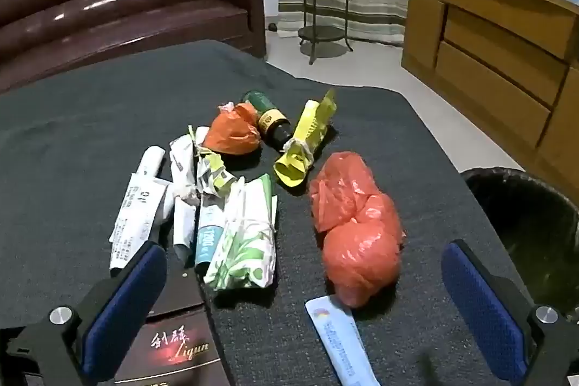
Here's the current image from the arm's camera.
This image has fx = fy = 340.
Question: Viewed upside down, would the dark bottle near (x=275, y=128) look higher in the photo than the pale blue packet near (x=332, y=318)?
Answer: no

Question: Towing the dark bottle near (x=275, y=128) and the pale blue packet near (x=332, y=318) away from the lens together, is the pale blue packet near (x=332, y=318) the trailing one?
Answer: yes

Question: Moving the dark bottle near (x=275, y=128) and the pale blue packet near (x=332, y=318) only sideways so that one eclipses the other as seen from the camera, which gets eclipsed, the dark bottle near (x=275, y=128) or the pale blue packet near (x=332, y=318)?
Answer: the dark bottle

